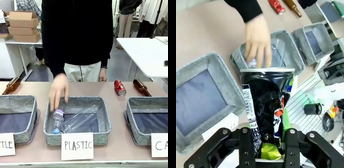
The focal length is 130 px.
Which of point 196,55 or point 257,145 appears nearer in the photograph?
point 257,145

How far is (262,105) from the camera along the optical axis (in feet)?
0.37

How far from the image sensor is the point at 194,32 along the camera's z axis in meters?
0.46

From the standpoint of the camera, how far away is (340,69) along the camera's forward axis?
1.82m

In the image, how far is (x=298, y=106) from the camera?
818 mm

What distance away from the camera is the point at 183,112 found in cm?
38.6

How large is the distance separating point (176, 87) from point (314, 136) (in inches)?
17.35

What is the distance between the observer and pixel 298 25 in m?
0.77

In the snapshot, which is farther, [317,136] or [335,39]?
[335,39]

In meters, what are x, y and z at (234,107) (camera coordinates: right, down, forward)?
(-0.096, 0.089, 0.463)

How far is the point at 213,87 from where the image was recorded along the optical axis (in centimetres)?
45.3

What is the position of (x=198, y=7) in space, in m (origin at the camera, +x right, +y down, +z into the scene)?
(-0.294, -0.364, 0.480)

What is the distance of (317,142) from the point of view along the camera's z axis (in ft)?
0.29

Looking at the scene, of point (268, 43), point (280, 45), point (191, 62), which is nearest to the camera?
point (191, 62)

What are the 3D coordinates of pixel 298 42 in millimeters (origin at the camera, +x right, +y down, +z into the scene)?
(220, -236, 678)

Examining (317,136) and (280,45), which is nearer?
(317,136)

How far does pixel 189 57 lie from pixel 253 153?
0.47 metres

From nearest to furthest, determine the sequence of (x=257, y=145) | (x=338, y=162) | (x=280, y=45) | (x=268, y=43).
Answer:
(x=338, y=162) → (x=257, y=145) → (x=268, y=43) → (x=280, y=45)

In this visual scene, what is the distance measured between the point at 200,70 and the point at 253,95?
380mm

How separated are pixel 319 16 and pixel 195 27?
220.9cm

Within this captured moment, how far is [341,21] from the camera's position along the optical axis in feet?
5.30

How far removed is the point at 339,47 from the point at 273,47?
1.53m

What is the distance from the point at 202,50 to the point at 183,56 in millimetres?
84
